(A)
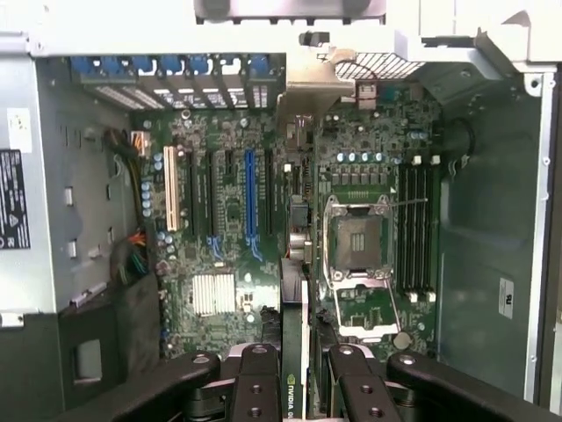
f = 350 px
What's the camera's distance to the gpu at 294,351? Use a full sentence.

The gpu at 294,351 has a depth from the camera of 12.9cm.

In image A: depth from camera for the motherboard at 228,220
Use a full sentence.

Seen from the camera, the motherboard at 228,220 lies at a depth of 37.1cm.

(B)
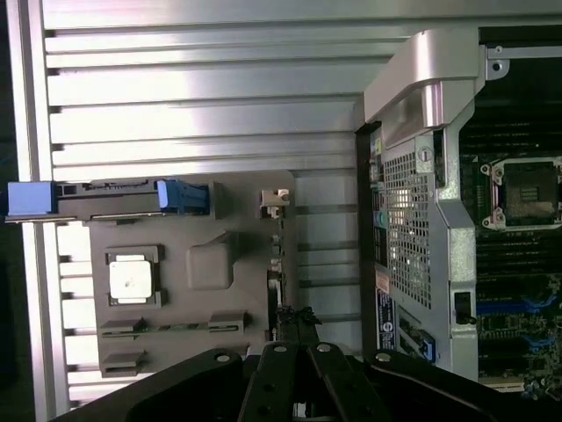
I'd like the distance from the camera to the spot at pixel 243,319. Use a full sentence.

The camera is separated from the spot at pixel 243,319 by 36.0cm.

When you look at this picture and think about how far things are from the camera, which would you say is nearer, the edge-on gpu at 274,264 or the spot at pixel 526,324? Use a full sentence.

Checking the edge-on gpu at 274,264 against the spot at pixel 526,324, the one with less depth is the edge-on gpu at 274,264.

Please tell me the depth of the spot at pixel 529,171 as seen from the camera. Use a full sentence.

From where the picture was taken, the spot at pixel 529,171 is about 35.6cm away.

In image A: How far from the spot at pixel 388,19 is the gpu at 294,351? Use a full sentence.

The estimated distance from the spot at pixel 388,19 to the gpu at 294,351 is 38.1cm.

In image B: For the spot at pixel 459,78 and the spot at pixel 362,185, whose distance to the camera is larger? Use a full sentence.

Between the spot at pixel 459,78 and the spot at pixel 362,185, the more distant from the lens is the spot at pixel 362,185.

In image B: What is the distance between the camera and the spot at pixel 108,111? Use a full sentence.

The camera sees the spot at pixel 108,111 at a depth of 37.0cm.

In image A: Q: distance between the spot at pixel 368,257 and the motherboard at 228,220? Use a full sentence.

Measured in 3D, the distance from the spot at pixel 368,257 to the motherboard at 228,220 is 15.7cm.

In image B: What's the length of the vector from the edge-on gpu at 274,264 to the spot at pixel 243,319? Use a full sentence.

From the edge-on gpu at 274,264 to the spot at pixel 243,319 it is 9.6cm.

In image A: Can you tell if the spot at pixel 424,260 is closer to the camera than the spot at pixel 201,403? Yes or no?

No

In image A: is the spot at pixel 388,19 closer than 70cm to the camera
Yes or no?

Yes

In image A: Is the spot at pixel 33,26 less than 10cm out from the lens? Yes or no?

No

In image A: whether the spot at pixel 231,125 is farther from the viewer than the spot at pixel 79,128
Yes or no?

Yes

